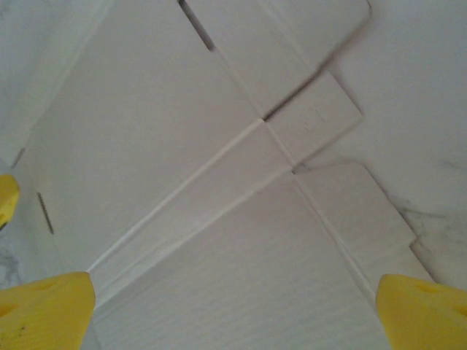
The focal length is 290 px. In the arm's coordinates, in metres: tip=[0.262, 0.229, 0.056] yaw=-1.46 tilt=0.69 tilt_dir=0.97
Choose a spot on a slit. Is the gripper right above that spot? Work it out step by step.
Slit: pixel (197, 25)
Where the gripper would land: (286, 256)
Offset right in the picture ≈ -0.046 m
Offset up in the picture ≈ 0.116 m
Picture right, in the arm's axes = (cos(yaw), sin(yaw)) = (cos(-1.46), sin(-1.46)) = (0.111, -0.994)
Picture up, in the arm's axes = (-sin(yaw), cos(yaw)) = (0.994, 0.111)
Move = offset right * picture right + offset up * picture up = -0.046 * (0.111, -0.994) + 0.116 * (0.994, 0.111) = (0.110, 0.059) m
Target = tip + move = (0.262, 0.229) + (0.110, 0.059) = (0.372, 0.288) m
Distance to move = sqrt(0.110^2 + 0.059^2) = 0.125 m
Lined up (within 0.02 m)? 0.125 >= 0.02, so no
